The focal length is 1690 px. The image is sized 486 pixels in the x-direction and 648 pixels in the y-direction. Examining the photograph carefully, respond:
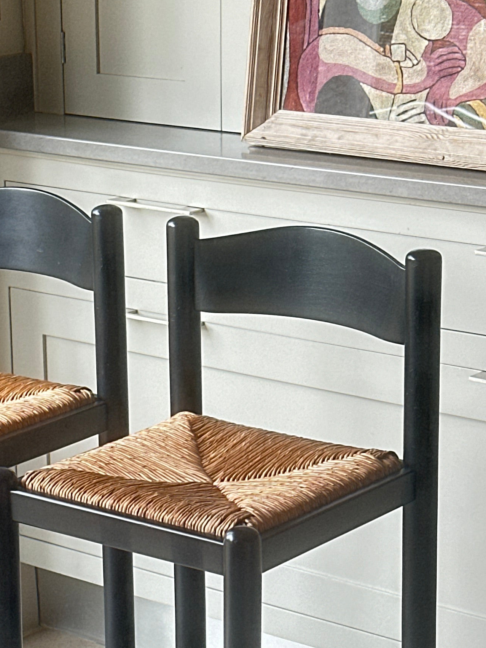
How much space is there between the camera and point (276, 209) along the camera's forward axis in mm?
2851

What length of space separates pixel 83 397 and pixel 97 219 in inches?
10.4

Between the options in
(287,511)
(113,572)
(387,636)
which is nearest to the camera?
(287,511)

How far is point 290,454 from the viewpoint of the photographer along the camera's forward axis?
222cm

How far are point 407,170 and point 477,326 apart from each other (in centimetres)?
28

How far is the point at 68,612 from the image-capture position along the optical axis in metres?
3.41

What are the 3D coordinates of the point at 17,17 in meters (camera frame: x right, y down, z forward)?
(-0.45, -0.60, 3.36)

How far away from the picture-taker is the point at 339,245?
221 cm

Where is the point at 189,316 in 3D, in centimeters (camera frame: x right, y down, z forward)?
(-8, -1, 238)

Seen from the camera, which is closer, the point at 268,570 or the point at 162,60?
the point at 268,570

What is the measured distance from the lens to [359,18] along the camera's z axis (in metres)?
2.86

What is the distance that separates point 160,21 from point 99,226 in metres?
0.90

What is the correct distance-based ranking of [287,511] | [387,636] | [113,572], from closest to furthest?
[287,511] < [113,572] < [387,636]

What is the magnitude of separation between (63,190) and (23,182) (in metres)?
0.10

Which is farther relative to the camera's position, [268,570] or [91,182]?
[91,182]

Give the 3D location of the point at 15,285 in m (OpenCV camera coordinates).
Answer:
(-0.44, -0.07, 3.22)

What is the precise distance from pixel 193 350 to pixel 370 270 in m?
0.35

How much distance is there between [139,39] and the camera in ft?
10.5

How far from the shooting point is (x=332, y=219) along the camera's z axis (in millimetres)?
2800

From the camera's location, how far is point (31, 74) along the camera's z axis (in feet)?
11.0

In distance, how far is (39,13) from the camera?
11.0 ft

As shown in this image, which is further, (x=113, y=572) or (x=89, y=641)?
(x=89, y=641)

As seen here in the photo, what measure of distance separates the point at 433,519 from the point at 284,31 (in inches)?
42.1
